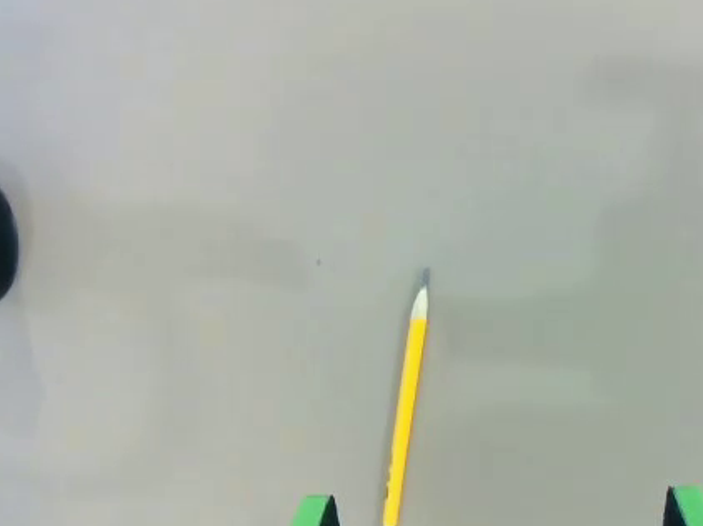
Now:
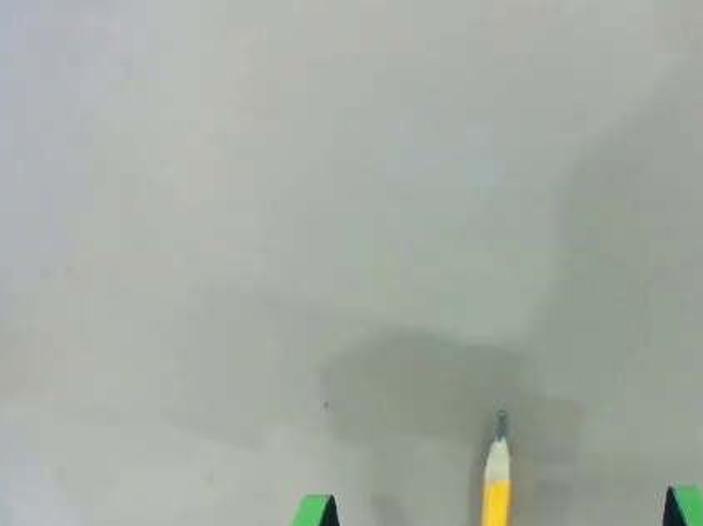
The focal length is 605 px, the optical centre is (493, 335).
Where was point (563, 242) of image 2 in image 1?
[469, 166]
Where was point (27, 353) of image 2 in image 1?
[115, 217]
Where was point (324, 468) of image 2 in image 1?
[309, 306]
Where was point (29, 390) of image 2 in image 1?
[104, 247]
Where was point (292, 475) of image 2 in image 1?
[286, 311]
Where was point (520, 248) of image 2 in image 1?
[445, 167]
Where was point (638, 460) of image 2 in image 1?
[507, 312]
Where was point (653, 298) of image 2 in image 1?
[516, 202]
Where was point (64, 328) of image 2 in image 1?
[153, 199]
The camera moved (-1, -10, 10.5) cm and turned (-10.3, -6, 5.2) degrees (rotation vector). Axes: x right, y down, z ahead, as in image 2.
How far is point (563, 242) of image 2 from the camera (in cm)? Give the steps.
Same point in image 1: (469, 166)
Lens distortion: small
Without the rotation = (469, 166) rotated by (10.3, 6, -5.2) degrees = (512, 41)
Disparity in y = 41 − 242 = -201 px
Pixels from centre = 41 − 335 = -294 px
Depth = (focal length × move down − pixels from centre × move ahead) ÷ disparity = (605 × (-10) − (-294) × 10.5) ÷ (-201) = (-6050 − (-3087)) ÷ (-201) = -2963 ÷ (-201) = 14.7 cm
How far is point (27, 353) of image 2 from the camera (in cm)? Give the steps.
Same point in image 1: (115, 217)
Lens distortion: too large to triangulate
Depth ≈ 17.0 cm
